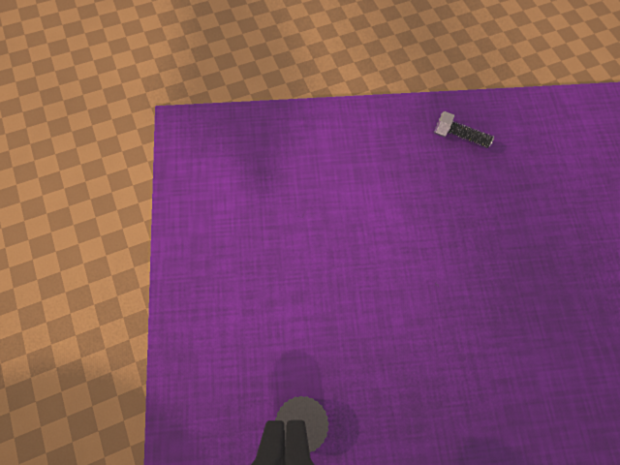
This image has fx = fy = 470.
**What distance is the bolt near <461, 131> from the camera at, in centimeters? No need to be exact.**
33 centimeters

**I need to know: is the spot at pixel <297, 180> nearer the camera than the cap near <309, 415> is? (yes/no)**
no

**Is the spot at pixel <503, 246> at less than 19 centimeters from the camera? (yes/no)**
no

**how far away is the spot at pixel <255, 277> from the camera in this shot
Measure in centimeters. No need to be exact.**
30 centimeters

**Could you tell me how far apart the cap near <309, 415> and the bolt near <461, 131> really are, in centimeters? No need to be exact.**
22 centimeters

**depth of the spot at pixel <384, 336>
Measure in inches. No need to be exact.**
11 inches

